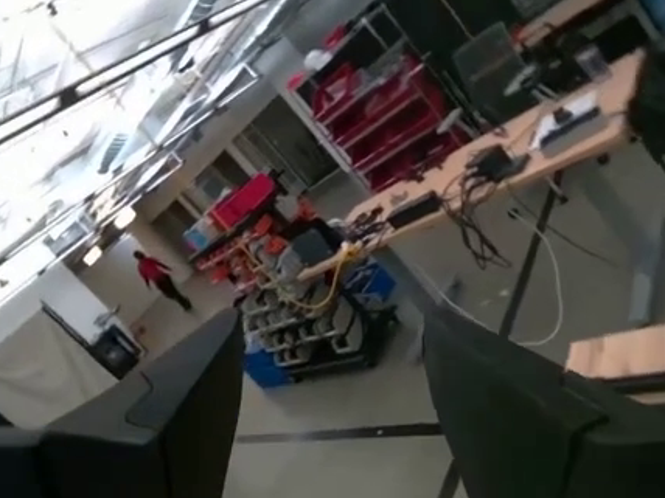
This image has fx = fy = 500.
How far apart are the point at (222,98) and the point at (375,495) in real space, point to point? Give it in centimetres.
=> 442.0
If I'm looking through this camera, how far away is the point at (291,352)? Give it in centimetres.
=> 368.1
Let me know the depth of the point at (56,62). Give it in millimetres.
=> 3895
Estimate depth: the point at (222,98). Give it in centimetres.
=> 543.5
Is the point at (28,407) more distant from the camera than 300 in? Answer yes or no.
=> No.
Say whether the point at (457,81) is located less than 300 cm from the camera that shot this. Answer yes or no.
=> No.
